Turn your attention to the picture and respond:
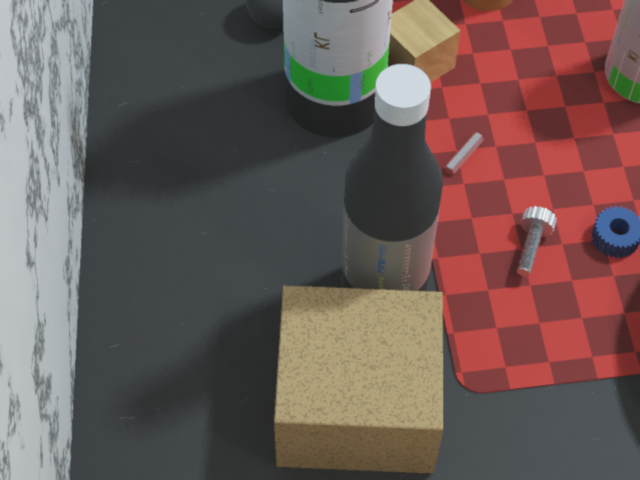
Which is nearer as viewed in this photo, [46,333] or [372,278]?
[46,333]

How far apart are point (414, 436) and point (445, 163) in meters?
0.252

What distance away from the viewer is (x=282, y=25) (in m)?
1.032

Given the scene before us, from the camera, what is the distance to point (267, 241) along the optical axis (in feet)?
3.095

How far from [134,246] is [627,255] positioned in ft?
1.149

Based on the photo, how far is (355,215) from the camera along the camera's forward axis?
80.5 cm

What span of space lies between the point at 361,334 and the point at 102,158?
0.892 feet

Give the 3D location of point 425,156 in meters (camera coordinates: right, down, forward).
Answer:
(0.062, -0.049, 0.772)

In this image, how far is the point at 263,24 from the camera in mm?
1029

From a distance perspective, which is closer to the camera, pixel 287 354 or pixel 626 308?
pixel 287 354

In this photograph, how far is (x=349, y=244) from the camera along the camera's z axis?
2.760ft

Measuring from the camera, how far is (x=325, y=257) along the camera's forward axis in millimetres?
937

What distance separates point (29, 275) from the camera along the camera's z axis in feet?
2.432

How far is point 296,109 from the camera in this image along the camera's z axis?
98.4 cm

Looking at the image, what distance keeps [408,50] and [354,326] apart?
0.250 m

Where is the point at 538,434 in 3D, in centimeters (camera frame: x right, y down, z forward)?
(14.4, 12.8, 86.7)

